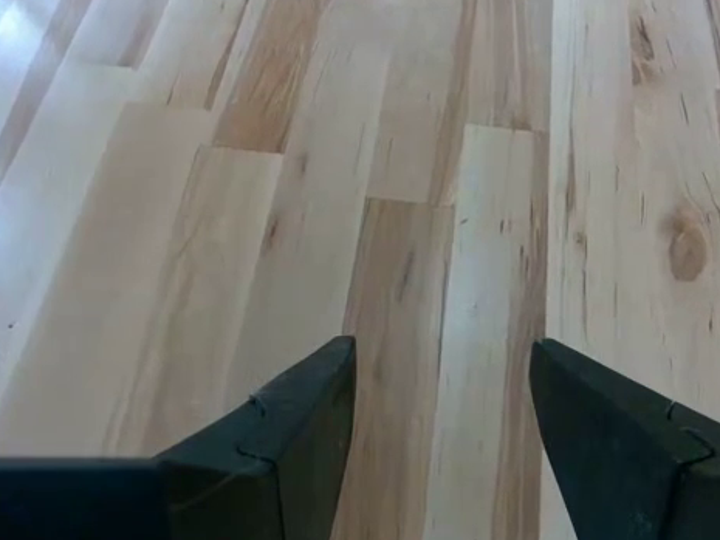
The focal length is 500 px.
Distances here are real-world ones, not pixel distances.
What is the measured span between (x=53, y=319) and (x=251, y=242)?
0.301ft

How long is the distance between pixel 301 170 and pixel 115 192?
90 millimetres

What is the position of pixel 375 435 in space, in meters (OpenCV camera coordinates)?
(0.007, 0.067, 0.203)

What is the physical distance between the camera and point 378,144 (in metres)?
0.25

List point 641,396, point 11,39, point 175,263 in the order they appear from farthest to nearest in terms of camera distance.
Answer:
1. point 11,39
2. point 175,263
3. point 641,396

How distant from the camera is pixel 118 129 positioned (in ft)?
0.88

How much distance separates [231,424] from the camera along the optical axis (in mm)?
68

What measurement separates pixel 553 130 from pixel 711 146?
8.1 cm

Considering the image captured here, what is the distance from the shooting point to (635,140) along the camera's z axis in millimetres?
244

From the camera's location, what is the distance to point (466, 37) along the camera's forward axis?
0.28 meters

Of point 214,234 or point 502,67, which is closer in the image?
point 214,234

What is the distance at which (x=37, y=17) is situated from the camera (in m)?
0.30

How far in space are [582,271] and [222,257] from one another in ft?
0.54

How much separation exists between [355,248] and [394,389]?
0.219 feet

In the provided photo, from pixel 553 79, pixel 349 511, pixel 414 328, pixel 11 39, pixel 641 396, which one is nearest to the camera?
pixel 641 396

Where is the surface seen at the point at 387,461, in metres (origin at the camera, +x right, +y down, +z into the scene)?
(0.011, 0.077, 0.199)

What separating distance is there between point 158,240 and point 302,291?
0.07 m

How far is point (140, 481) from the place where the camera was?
3.6 cm

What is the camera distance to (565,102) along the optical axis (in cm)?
25.6

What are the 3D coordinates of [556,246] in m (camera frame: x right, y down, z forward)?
(0.092, -0.011, 0.226)

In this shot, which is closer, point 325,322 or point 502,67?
point 325,322

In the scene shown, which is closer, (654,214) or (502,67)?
(654,214)

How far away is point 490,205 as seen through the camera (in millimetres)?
237
